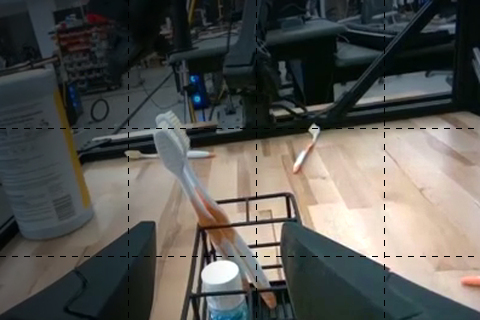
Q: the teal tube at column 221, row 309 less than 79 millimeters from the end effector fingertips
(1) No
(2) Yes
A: 1
